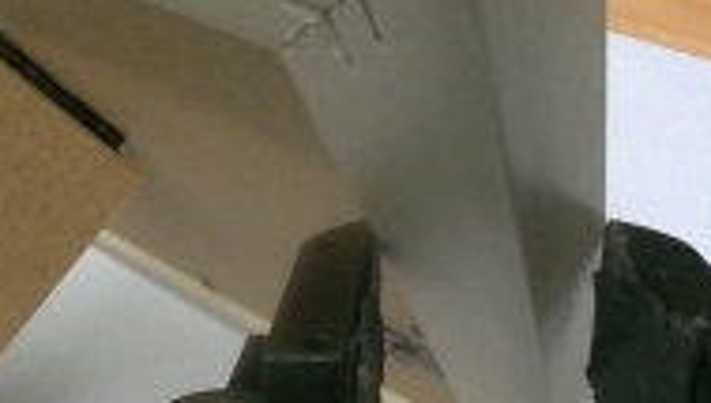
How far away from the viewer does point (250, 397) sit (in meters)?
0.07

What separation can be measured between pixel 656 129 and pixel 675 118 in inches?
0.40

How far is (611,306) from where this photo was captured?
0.09 meters

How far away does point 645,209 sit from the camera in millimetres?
279

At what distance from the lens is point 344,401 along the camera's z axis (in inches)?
2.92

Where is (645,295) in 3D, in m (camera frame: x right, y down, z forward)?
(0.031, 0.010, 0.085)

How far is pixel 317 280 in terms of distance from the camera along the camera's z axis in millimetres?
89

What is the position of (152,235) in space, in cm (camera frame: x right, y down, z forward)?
(-6.2, 1.1, 25.7)

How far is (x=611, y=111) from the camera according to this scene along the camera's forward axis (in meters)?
0.32

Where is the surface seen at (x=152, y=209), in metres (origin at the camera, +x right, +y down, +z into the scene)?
(-0.056, 0.002, 0.231)

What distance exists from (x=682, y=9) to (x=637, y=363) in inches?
13.42

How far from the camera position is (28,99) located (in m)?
0.18

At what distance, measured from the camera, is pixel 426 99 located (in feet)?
0.24

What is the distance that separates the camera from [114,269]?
290 millimetres

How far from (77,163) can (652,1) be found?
11.89 inches
